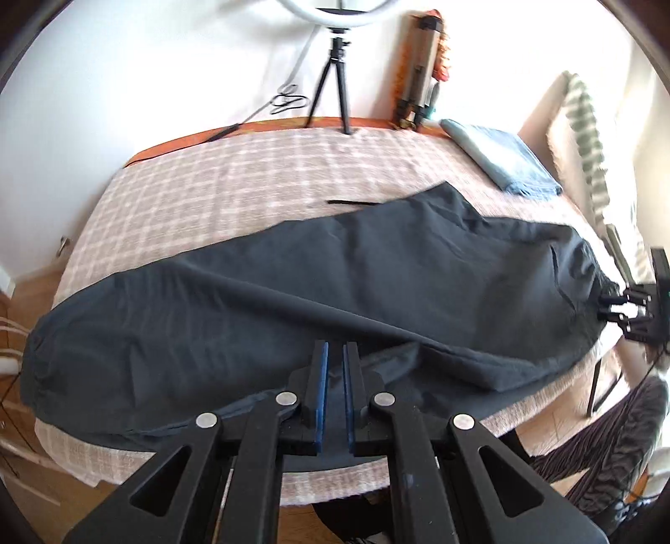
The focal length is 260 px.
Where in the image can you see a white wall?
[125, 62]

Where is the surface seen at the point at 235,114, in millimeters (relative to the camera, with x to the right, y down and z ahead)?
(-215, -367, 456)

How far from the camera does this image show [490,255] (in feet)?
0.919

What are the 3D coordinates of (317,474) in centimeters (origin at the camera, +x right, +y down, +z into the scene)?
(-1.1, 14.1, 15.0)

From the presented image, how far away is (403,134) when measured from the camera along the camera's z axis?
470 mm

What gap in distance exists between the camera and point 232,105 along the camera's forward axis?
433mm

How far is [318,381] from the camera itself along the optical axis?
3.36 inches

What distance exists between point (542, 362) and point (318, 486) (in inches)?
9.51

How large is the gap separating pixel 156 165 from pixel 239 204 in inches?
10.22

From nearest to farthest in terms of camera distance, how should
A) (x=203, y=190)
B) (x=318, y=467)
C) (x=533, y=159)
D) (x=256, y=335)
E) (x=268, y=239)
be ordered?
(x=318, y=467), (x=256, y=335), (x=268, y=239), (x=203, y=190), (x=533, y=159)

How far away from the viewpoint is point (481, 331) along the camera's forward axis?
0.731ft

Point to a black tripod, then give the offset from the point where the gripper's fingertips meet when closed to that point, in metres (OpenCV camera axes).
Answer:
[341,82], offset (0.015, -0.394, 0.236)

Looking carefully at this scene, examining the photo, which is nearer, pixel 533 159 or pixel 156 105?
pixel 156 105

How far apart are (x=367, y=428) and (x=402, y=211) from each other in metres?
0.275

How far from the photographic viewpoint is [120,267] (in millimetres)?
243

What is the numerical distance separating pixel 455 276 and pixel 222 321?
9.43 inches

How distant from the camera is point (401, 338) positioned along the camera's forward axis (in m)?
0.195

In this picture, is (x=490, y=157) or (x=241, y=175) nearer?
(x=241, y=175)

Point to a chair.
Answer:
(565, 138)

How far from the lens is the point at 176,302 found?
0.221 m
